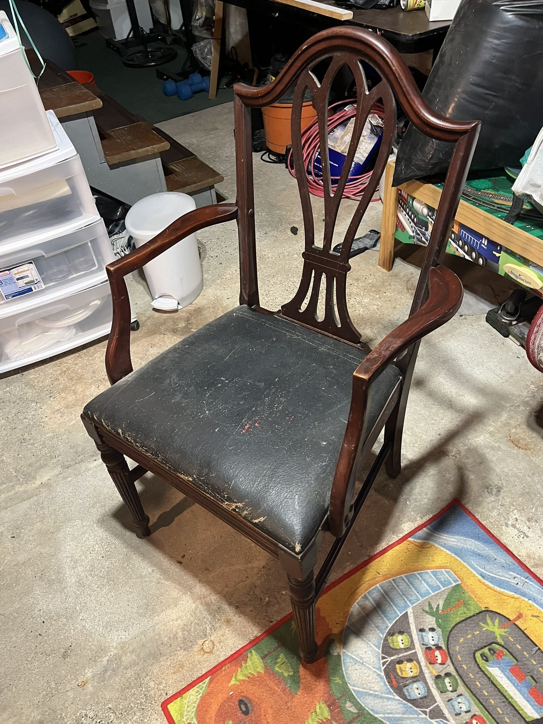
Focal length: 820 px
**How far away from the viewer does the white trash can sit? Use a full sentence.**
The scene depth at the white trash can is 6.1 feet.

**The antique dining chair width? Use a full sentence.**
The estimated width of the antique dining chair is 1.6 feet.

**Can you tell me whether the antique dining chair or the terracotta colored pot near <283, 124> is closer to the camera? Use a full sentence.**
Looking at the antique dining chair and the terracotta colored pot near <283, 124>, what sits nearer the lens is the antique dining chair.

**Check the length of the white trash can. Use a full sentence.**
Measured end to end, the white trash can is approximately 0.9 feet.

